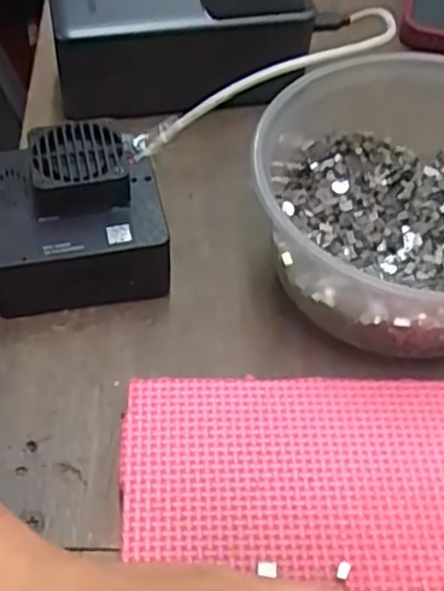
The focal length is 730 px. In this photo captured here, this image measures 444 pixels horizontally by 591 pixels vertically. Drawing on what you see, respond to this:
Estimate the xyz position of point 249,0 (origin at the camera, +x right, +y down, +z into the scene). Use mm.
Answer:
(13, -158, 428)

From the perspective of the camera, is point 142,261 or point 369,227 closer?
point 142,261

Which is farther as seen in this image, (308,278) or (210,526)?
(308,278)

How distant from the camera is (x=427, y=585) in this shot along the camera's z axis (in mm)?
237

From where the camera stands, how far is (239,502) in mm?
252

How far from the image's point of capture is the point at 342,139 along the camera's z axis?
351 mm

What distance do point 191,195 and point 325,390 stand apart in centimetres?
13.6

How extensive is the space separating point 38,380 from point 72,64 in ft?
0.565

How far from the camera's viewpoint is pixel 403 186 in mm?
353

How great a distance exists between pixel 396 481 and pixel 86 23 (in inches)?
10.30

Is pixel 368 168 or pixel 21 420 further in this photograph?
pixel 368 168

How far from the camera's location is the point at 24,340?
1.022 ft

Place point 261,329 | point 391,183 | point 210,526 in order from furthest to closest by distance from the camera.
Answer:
point 391,183
point 261,329
point 210,526

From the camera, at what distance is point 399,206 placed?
35.1 centimetres

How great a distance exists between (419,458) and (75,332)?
0.151 meters

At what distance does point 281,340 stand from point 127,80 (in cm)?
17.5

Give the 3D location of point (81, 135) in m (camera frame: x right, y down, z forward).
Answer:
(-0.062, -0.068, 0.326)

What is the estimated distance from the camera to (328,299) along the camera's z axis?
29.4 centimetres

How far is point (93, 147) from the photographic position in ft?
1.049

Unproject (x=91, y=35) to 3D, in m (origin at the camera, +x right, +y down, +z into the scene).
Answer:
(-0.065, -0.125, 0.373)

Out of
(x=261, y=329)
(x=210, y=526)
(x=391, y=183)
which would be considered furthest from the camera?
(x=391, y=183)

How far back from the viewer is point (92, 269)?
0.999 feet

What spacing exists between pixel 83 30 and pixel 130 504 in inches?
9.33
